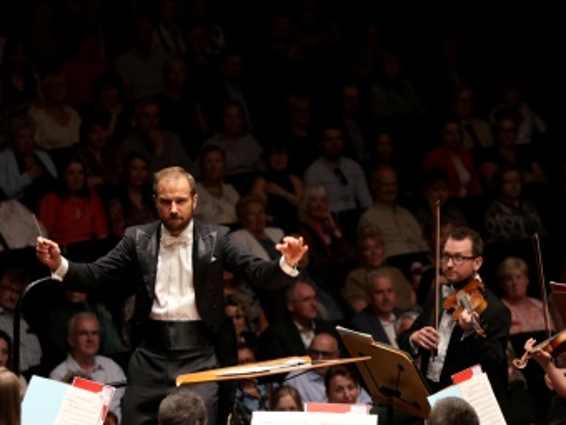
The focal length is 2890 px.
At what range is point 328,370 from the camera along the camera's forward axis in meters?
14.6

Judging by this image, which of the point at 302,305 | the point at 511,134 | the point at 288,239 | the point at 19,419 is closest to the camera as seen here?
the point at 19,419

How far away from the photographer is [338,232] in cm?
1773

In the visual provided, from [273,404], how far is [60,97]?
431 centimetres

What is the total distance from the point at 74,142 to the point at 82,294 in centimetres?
265

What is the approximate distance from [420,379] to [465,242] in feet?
4.43

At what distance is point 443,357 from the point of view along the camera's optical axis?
13.0 m

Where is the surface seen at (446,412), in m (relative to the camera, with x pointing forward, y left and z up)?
(9.31, -0.53, -0.65)

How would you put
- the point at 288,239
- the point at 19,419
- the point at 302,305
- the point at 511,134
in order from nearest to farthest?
the point at 19,419, the point at 288,239, the point at 302,305, the point at 511,134

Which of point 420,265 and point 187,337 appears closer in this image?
point 187,337

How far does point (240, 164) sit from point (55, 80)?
151 cm

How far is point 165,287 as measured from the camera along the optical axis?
1192 centimetres

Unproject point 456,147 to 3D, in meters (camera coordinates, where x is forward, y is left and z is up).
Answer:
(19.63, -1.18, 0.44)

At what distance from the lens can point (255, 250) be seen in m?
16.5

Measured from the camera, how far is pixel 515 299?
16823mm

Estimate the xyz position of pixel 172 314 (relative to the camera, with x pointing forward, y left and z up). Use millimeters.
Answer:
(11860, 454, -417)

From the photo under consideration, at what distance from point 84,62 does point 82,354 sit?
4.47 meters

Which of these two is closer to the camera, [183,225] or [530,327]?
[183,225]

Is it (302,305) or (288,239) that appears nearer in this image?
(288,239)

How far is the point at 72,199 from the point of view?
16432mm

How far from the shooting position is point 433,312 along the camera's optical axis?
13364 millimetres

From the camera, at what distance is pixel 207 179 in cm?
1743

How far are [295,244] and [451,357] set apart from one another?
5.47 ft
